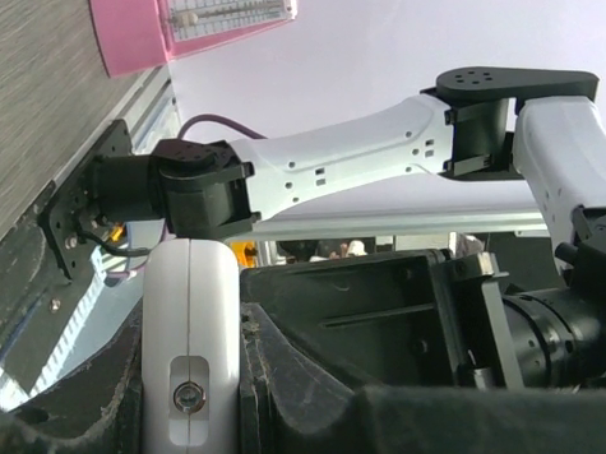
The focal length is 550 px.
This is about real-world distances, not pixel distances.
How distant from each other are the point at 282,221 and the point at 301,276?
2.116 ft

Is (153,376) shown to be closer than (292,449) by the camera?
No

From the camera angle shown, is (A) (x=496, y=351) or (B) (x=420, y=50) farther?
(B) (x=420, y=50)

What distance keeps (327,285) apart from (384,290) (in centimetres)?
2.8

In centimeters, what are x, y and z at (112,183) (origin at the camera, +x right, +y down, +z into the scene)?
(-17.3, -4.0, 48.3)

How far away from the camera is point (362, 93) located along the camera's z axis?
2.485ft

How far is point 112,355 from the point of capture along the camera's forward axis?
0.09m

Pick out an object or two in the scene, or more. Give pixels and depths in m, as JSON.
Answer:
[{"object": "white remote control", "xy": [188, 375], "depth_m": 0.086}]

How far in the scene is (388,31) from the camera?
2.339 ft

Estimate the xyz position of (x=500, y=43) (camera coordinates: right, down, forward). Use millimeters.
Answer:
(237, -224, 723)

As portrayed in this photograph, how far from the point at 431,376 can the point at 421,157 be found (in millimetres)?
319

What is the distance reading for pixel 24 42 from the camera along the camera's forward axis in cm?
40.2

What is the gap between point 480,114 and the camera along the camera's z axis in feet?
1.70

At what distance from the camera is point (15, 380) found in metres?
0.37

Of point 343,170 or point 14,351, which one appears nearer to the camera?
point 14,351

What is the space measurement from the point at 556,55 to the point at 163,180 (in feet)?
1.74

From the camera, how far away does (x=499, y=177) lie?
558mm

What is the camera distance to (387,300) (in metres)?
0.23
